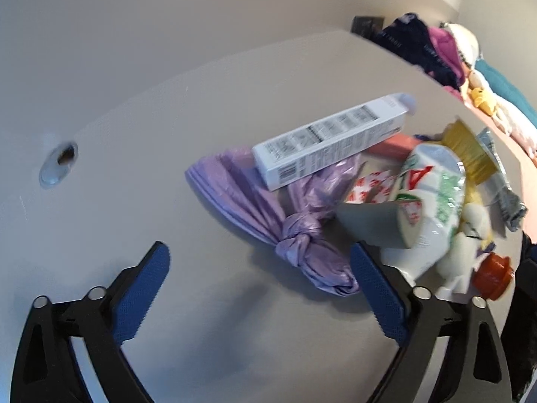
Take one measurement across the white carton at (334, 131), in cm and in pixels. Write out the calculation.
Physical size ≈ 3.5 cm
Endpoints: (328, 116), (345, 157)
Size in the image = √((345 − 328)² + (157 − 116)²) = 44 px
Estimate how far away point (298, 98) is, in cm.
25.0
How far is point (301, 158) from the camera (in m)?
0.16
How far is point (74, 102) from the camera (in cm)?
19.2
